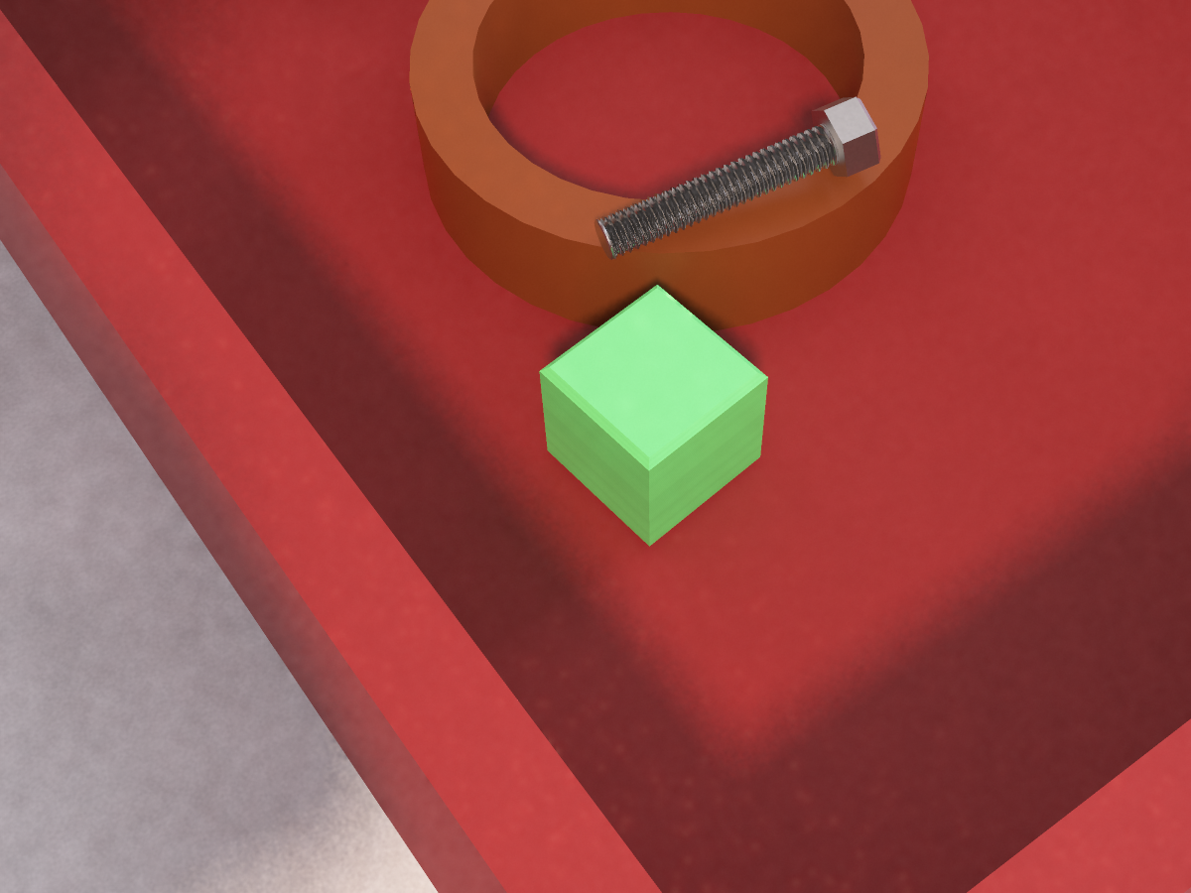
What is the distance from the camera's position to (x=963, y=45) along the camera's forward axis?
351mm

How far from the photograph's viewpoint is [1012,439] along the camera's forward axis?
296 mm

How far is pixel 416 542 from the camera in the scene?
0.288m

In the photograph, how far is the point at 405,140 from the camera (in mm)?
341

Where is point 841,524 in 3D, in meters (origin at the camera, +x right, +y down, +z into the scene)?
(0.043, 0.014, 0.287)

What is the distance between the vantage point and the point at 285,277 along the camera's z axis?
1.055 ft

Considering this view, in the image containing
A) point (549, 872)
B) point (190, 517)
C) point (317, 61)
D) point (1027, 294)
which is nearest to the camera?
point (549, 872)

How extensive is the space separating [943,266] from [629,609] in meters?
0.096

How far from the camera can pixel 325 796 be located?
26.6 centimetres

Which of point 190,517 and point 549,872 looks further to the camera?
point 190,517

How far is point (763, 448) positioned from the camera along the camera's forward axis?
0.296 meters

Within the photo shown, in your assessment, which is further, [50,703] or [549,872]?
[50,703]

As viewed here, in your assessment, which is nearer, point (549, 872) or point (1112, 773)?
point (549, 872)

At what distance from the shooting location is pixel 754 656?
27.4 centimetres

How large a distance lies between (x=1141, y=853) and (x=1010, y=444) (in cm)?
12.4

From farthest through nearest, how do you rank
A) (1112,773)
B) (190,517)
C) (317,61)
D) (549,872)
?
(317,61)
(190,517)
(1112,773)
(549,872)

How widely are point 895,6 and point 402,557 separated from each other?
6.97 inches

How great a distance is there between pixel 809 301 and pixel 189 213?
0.413ft

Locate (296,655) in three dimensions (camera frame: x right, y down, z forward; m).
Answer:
(-0.046, 0.032, 0.251)

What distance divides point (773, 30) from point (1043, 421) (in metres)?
0.110

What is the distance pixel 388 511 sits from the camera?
11.48 inches

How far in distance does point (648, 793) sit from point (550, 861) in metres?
0.081

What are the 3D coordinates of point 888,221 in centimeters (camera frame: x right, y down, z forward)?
(5.7, -4.4, 31.9)
